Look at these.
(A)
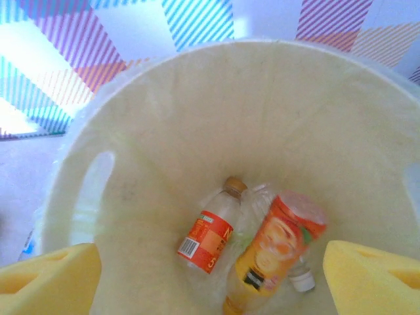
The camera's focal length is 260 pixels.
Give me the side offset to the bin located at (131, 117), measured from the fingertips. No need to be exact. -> About 7 cm left, I think.
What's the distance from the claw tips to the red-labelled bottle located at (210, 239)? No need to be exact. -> About 29 cm from the red-labelled bottle located at (210, 239).
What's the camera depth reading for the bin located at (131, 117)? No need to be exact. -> I'd estimate 22 cm.
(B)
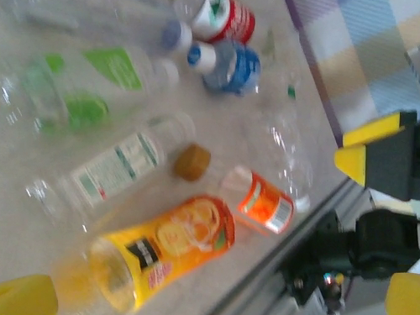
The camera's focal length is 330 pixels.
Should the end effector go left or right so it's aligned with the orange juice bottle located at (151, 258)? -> The answer is left.
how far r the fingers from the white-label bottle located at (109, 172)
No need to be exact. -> Estimated at 17 cm.
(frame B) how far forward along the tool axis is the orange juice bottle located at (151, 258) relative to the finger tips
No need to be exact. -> 12 cm along the approach axis.
